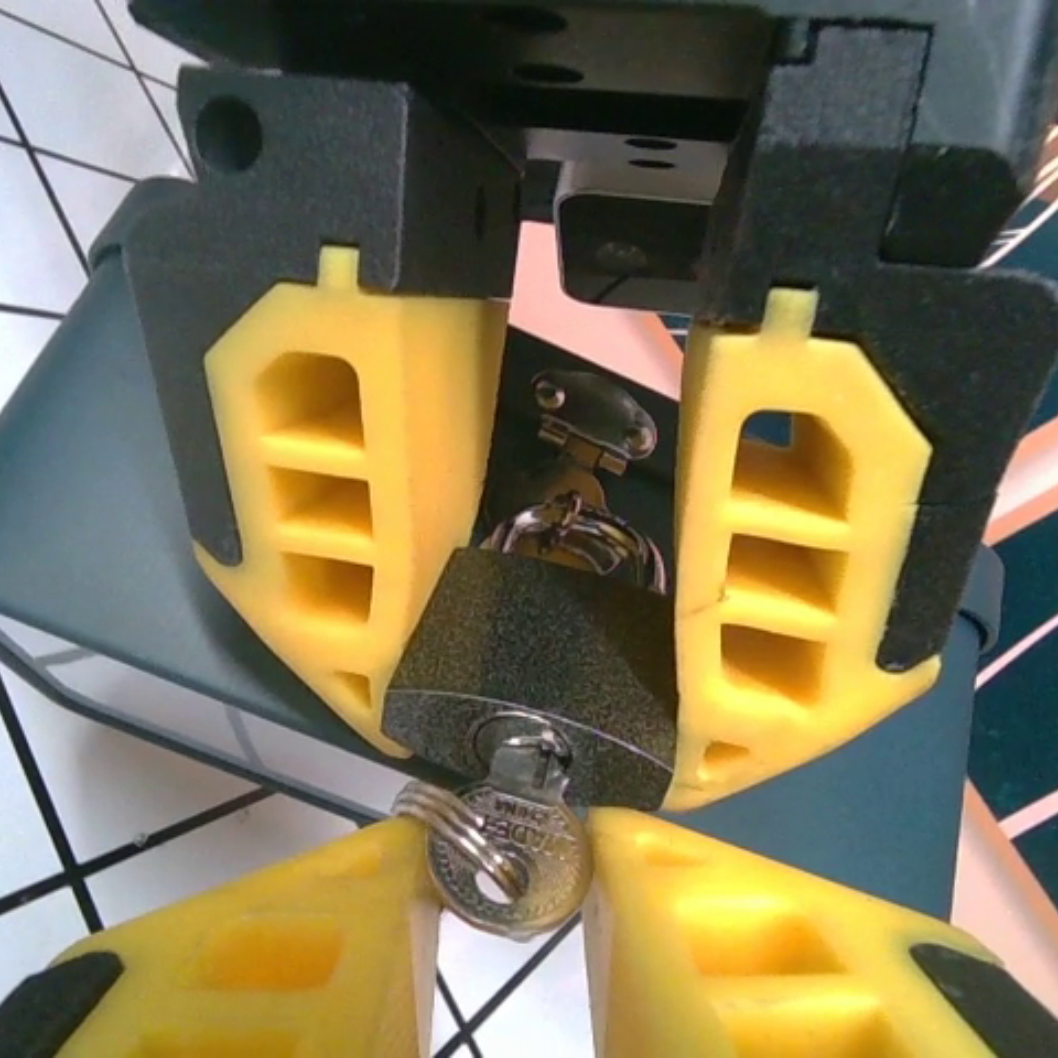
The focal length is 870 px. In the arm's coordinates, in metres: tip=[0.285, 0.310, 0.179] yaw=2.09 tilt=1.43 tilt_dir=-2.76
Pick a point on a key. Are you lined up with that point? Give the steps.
Key: pixel (508, 847)
Where the gripper would land if it went straight down: (505, 859)
Offset right in the image ~ -0.004 m
Offset up in the image ~ -0.003 m
Image right, in the arm's axes = (cos(yaw), sin(yaw)) = (cos(2.09), sin(2.09)) = (-0.496, 0.868)
Image up, in the arm's axes = (-sin(yaw), cos(yaw)) = (-0.868, -0.496)
Move = offset right * image right + offset up * image up = -0.004 * (-0.496, 0.868) + (-0.003) * (-0.868, -0.496) = (0.005, -0.002) m
Goal = tip + move = (0.285, 0.310) + (0.005, -0.002) = (0.290, 0.308) m
Distance to move = sqrt(0.005**2 + (-0.002)**2) = 0.005 m
Lined up (within 0.02 m)? 0.005 < 0.02, so yes
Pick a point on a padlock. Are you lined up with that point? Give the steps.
Padlock: pixel (530, 664)
Where the gripper would land if it went straight down: (505, 859)
Offset right in the image ~ -0.008 m (measured parallel to the ground, though from here the point appears right of the landing spot)
Offset up in the image ~ 0.015 m
Image right, in the arm's axes = (cos(yaw), sin(yaw)) = (cos(2.09), sin(2.09)) = (-0.496, 0.868)
Image up, in the arm's axes = (-sin(yaw), cos(yaw)) = (-0.868, -0.496)
Move = offset right * image right + offset up * image up = -0.008 * (-0.496, 0.868) + 0.015 * (-0.868, -0.496) = (-0.009, -0.014) m
Goal = tip + move = (0.285, 0.310) + (-0.009, -0.014) = (0.276, 0.296) m
Distance to move = sqrt((-0.009)**2 + (-0.014)**2) = 0.017 m
Lined up (within 0.02 m)? 0.017 < 0.02, so yes
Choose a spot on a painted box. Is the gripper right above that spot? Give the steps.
Painted box: pixel (49, 532)
Where the gripper would land if it went straight down: (505, 859)
Offset right in the image ~ -0.053 m
Offset up in the image ~ 0.043 m
Image right, in the arm's axes = (cos(yaw), sin(yaw)) = (cos(2.09), sin(2.09)) = (-0.496, 0.868)
Image up, in the arm's axes = (-sin(yaw), cos(yaw)) = (-0.868, -0.496)
Move = offset right * image right + offset up * image up = -0.053 * (-0.496, 0.868) + 0.043 * (-0.868, -0.496) = (-0.011, -0.067) m
Goal = tip + move = (0.285, 0.310) + (-0.011, -0.067) = (0.274, 0.243) m
Distance to move = sqrt((-0.011)**2 + (-0.067)**2) = 0.068 m
Lined up (within 0.02 m)? 0.068 >= 0.02, so no
